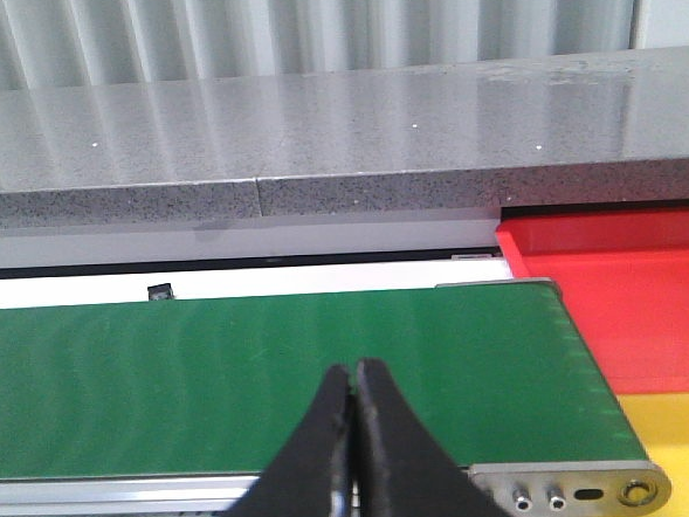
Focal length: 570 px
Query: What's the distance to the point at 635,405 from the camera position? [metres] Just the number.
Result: 0.329
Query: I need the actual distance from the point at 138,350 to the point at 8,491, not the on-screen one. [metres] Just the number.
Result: 0.100
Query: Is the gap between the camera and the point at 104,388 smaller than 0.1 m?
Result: No.
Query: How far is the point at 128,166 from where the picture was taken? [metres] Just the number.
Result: 0.590
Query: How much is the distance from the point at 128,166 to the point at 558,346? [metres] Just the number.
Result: 0.459
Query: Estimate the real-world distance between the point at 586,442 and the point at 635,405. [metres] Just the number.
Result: 0.100
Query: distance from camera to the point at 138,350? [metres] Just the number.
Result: 0.342
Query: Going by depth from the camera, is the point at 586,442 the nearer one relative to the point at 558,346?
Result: Yes.
